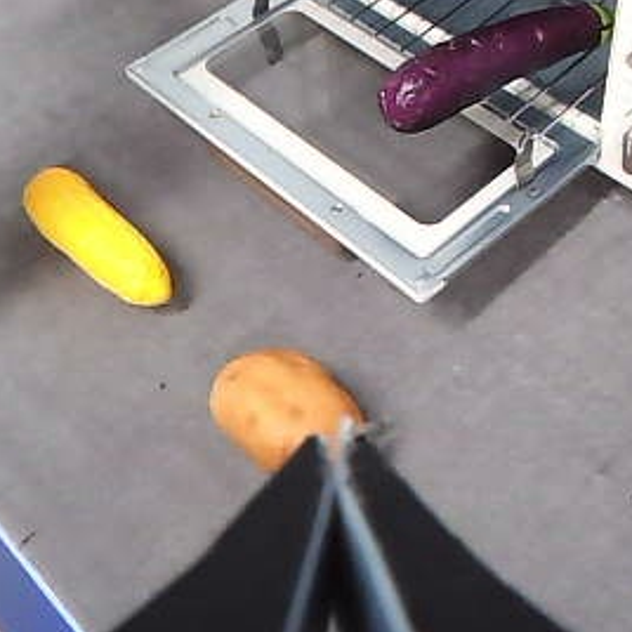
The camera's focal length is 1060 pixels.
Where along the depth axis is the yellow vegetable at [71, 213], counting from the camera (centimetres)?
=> 67.7 centimetres
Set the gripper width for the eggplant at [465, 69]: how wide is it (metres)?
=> 0.034 metres
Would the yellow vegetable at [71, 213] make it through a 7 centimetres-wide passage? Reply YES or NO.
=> YES
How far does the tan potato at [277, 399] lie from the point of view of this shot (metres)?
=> 0.560 metres
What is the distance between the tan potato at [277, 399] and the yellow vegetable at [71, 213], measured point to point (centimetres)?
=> 20.8 centimetres
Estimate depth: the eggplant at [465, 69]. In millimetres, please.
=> 606 millimetres
